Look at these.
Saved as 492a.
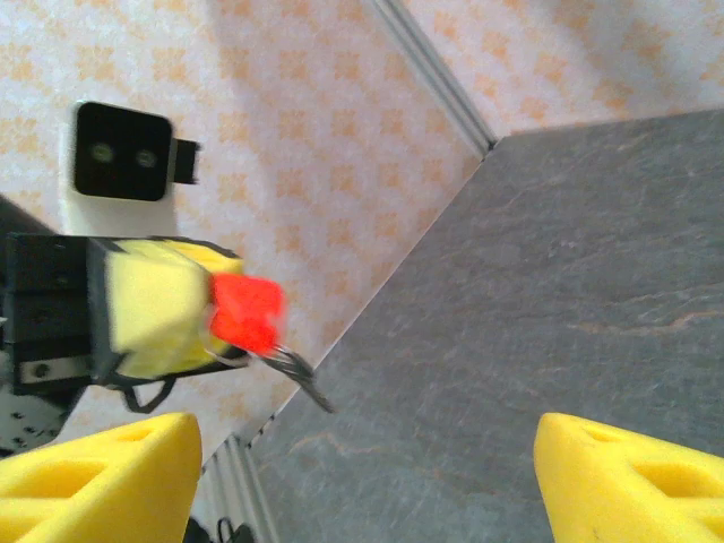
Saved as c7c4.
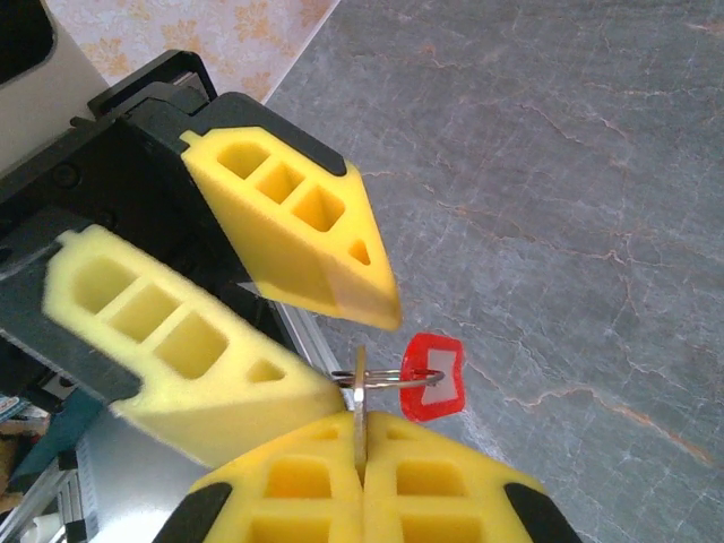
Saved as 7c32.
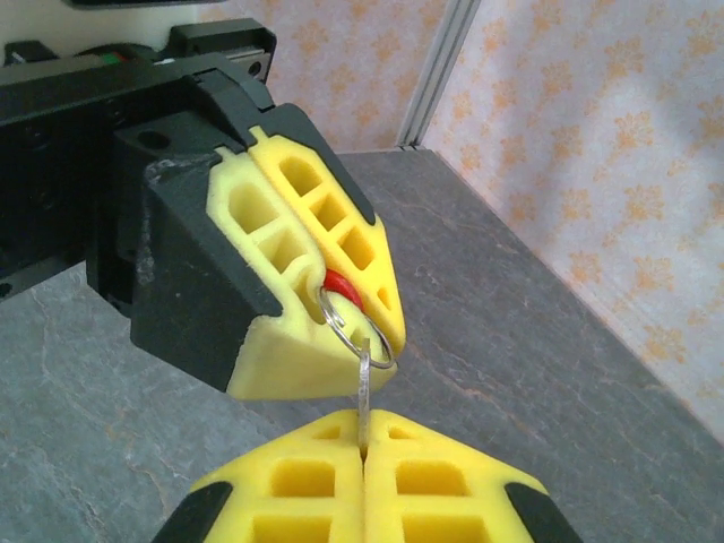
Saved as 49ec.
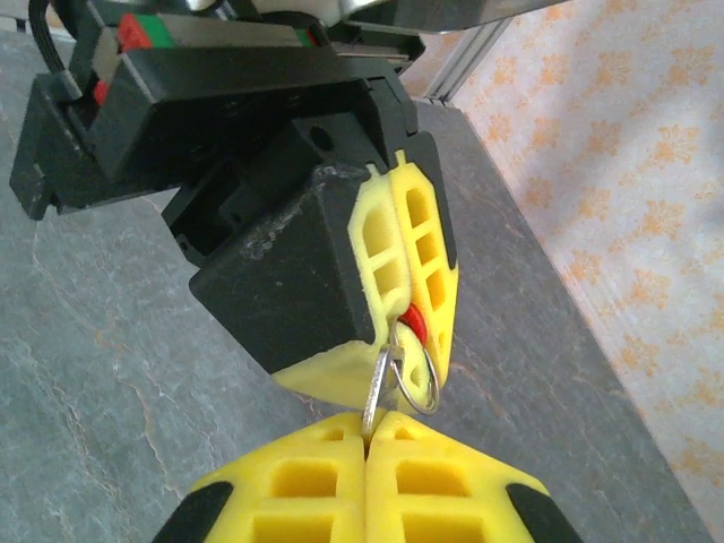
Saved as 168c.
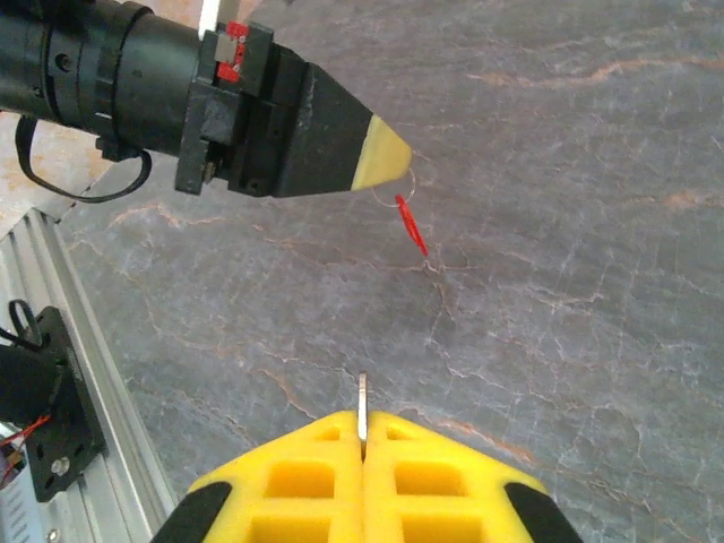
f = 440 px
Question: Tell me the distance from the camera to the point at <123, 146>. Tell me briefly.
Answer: About 191 mm from the camera.

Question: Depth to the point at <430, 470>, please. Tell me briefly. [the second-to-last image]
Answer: I'd say 72 mm.

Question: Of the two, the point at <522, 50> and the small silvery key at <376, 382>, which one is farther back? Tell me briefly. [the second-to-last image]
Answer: The point at <522, 50> is deeper.

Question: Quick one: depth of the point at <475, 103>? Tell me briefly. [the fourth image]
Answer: Looks like 816 mm.

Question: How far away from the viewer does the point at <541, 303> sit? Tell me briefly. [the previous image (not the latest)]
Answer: About 626 mm.

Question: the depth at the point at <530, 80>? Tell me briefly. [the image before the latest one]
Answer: Close to 719 mm.

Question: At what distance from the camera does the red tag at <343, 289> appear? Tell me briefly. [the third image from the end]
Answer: The red tag at <343, 289> sits about 107 mm away.

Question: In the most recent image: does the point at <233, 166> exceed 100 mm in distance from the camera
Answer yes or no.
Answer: yes

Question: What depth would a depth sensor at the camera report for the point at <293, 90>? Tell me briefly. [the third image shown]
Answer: I'd estimate 715 mm.

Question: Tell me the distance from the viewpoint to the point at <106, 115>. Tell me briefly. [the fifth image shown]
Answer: I'd say 177 mm.

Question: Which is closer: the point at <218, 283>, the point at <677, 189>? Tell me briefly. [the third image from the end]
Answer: Going with the point at <218, 283>.

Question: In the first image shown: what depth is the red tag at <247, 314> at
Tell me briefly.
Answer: It's 133 mm away.

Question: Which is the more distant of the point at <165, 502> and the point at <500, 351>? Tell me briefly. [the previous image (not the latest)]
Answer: The point at <500, 351> is further away.

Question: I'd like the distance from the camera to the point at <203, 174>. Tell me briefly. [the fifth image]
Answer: The camera is 168 mm from the point at <203, 174>.

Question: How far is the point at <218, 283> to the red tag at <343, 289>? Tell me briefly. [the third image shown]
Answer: About 31 mm, straight-line.

